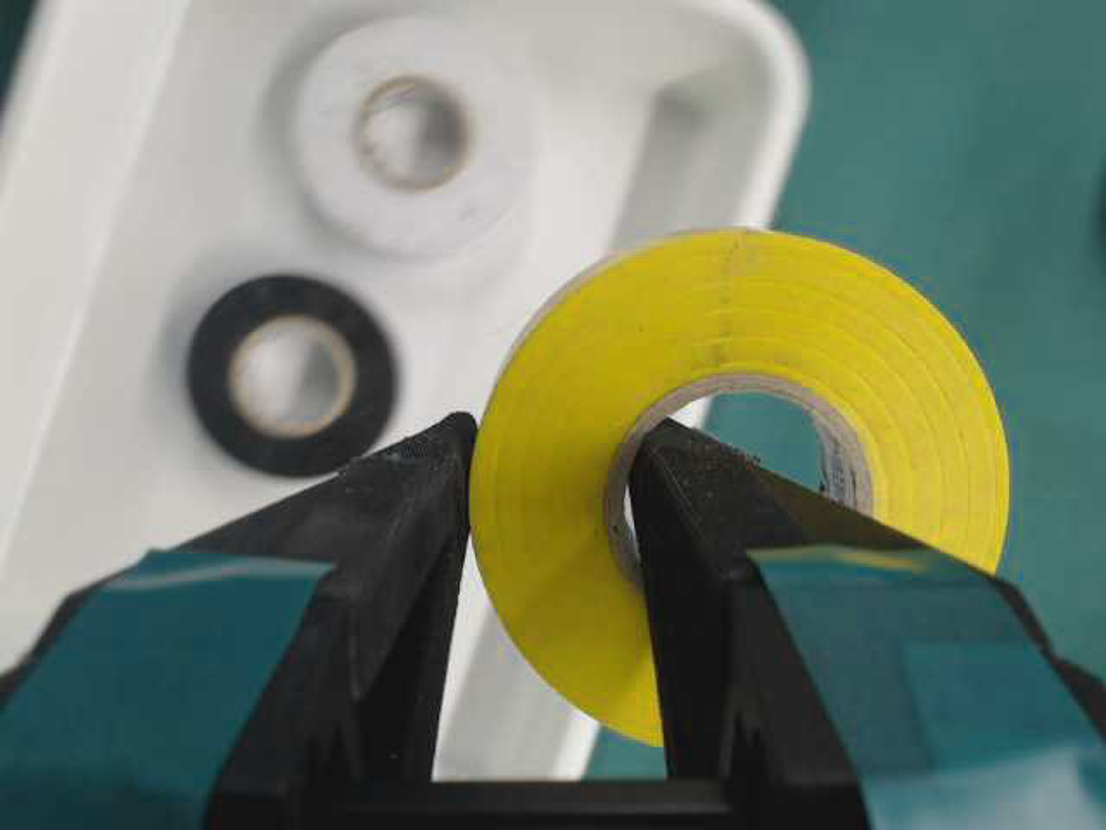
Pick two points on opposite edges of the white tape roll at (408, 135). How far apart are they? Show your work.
Real size ≈ 7.5 cm
Edge pixels: (294, 136), (531, 136)
Apparent size = 531 - 294 = 237 px
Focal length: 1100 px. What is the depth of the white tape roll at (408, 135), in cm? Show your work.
Depth = focal length × real size / apparent size = 1100 × 7.5 / 237 = 34.8 cm
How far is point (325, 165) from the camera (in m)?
0.349
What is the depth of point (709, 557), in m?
0.104
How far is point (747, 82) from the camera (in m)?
0.342
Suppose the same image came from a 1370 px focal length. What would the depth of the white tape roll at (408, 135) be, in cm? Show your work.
Depth = focal length × real size / apparent size = 1370 × 7.5 / 237 = 43.4 cm
